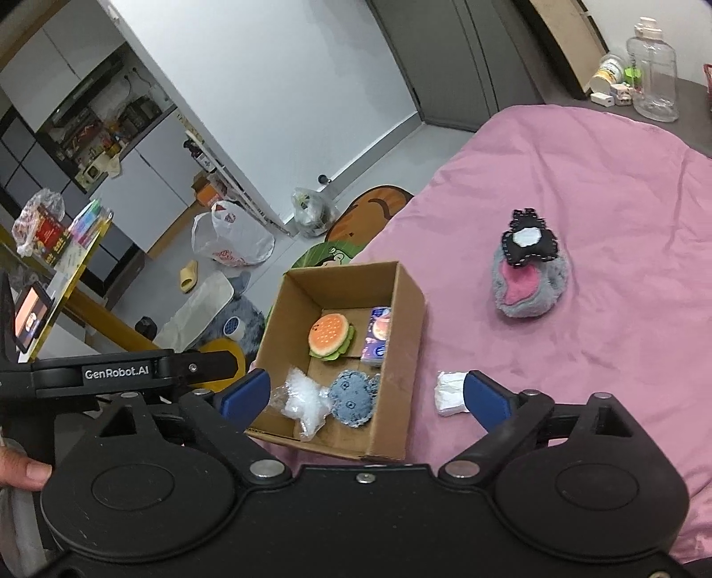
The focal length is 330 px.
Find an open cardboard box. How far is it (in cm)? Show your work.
Pixel: (411, 311)
Edges: (260, 345), (417, 366)
Span in pixels = √((417 - 260)² + (366 - 345)²) = 158 px
True span ≈ 17.0 cm
Depth = focal length × true span / span in pixels = 330 × 17.0 / 158 = 35.5 cm
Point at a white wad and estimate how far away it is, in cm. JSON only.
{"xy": [450, 393], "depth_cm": 30.6}
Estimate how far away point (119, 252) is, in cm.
222.6
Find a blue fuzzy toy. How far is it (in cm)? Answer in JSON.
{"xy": [353, 398], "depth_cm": 34.3}
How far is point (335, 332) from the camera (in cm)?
38.3
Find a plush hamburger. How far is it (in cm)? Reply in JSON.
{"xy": [330, 340], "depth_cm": 37.9}
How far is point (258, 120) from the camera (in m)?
1.09
